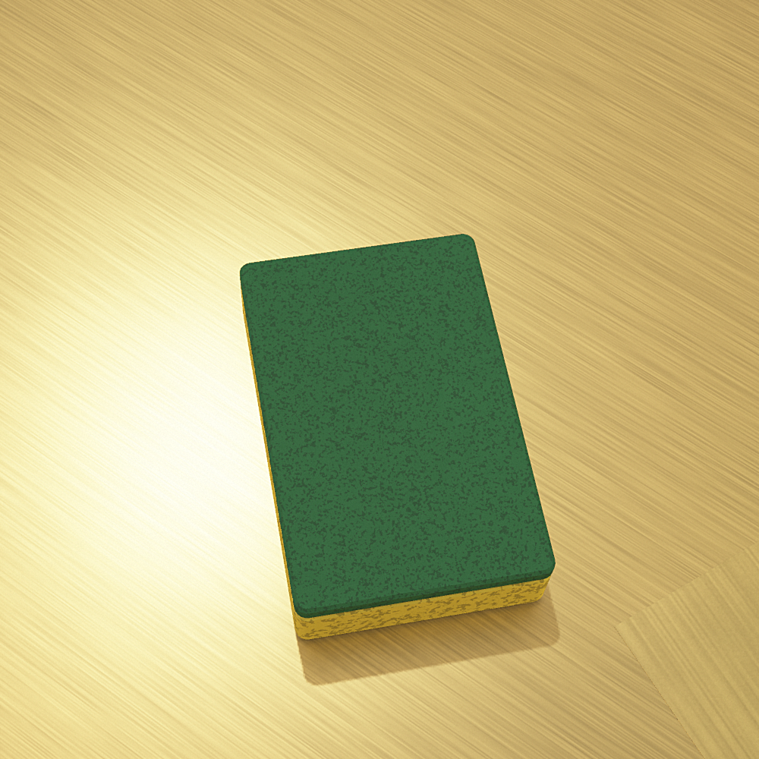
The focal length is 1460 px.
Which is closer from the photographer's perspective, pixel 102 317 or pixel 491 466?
pixel 491 466

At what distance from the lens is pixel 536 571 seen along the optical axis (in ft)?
1.325

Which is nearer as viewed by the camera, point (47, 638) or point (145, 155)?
point (47, 638)

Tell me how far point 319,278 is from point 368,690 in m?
0.124

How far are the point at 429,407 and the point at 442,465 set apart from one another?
19 millimetres

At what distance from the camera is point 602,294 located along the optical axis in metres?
0.477

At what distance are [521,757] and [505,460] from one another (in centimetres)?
8.3

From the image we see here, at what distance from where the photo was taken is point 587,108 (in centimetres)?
51.1

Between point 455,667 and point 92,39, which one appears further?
point 92,39

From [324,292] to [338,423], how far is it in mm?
44

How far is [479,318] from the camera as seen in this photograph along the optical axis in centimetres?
44.0

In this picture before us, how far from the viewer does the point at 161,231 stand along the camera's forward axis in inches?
18.93

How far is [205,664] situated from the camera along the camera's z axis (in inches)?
16.34

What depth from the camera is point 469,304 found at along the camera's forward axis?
44.2 cm

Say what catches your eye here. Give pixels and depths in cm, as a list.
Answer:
- sponge (392,437): 42.1 cm

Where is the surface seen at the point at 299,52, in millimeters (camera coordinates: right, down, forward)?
(-28, -116, 518)

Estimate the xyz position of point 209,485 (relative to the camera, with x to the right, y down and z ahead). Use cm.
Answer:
(-5.2, 3.2, 44.0)

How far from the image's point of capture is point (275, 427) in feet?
1.380
